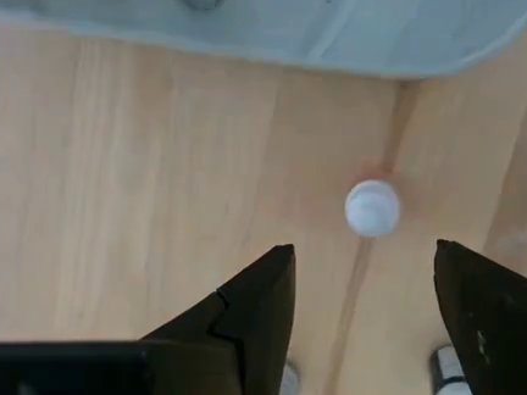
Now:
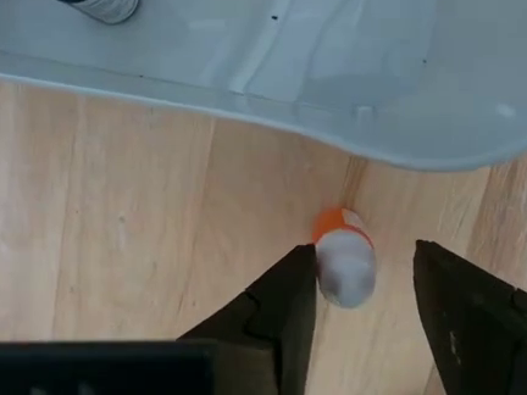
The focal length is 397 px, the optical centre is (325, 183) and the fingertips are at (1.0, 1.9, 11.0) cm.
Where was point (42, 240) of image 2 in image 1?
[143, 187]
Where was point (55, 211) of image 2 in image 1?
[154, 163]
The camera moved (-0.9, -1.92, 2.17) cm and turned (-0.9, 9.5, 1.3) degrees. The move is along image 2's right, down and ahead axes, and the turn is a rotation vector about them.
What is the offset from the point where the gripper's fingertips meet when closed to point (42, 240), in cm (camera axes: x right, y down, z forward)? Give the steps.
In image 1: (143, 187)
Lens distortion: small
Without the rotation = (143, 187) rotated by (0.9, -9.5, -1.3) degrees = (56, 186)
Shift in y = 186 - 240 = -54 px
Pixels from centre = 186 - 183 = 3 px
Depth = (focal length * move down - pixels from centre * move ahead) / shift = (397 * (-1.92) - 3 * 2.17) / (-54) = (-762.24 - 6.51) / (-54) = -768.75 / (-54) = 14.2 cm
Right of the camera ~ -10.3 cm
Down from the camera ~ 2.1 cm
Offset = (right, down, depth) - fingertips = (-10.3, 2.1, 14.2) - (1.0, 1.9, 11.0) = (-11.3, 0.2, 3.2) cm
Between the fingers? no
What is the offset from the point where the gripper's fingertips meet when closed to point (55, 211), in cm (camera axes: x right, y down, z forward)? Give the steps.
In image 1: (154, 163)
Lens distortion: small
Without the rotation = (154, 163) rotated by (0.9, -9.5, -1.3) degrees = (68, 160)
Shift in y = 160 - 211 = -51 px
Pixels from centre = 160 - 183 = -23 px
Depth = (focal length * move down - pixels from centre * move ahead) / shift = (397 * (-1.92) - (-23) * 2.17) / (-51) = (-762.24 - (-49.91)) / (-51) = -712.33 / (-51) = 14.0 cm
Right of the camera ~ -9.7 cm
Down from the camera ~ 1.0 cm
Offset = (right, down, depth) - fingertips = (-9.7, 1.0, 14.0) - (1.0, 1.9, 11.0) = (-10.7, -0.9, 3.0) cm
Between the fingers? no
